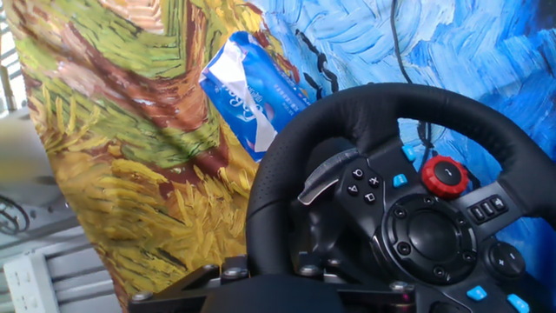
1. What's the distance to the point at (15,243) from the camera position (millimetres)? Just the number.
674
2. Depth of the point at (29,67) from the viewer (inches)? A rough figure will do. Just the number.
24
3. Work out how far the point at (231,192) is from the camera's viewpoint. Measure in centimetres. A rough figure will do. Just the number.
54
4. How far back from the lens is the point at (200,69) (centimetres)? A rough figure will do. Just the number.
53
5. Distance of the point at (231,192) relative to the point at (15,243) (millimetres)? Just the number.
423
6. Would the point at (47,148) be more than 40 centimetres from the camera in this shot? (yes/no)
yes
